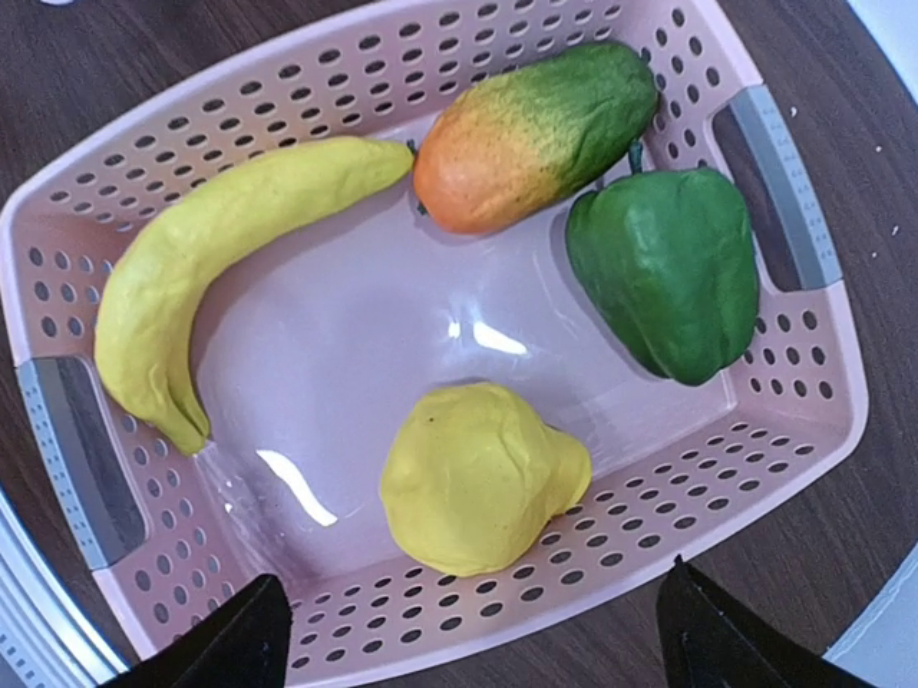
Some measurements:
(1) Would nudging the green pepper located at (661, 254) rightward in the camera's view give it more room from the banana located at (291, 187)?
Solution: yes
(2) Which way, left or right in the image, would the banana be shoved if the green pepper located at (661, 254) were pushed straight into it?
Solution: left
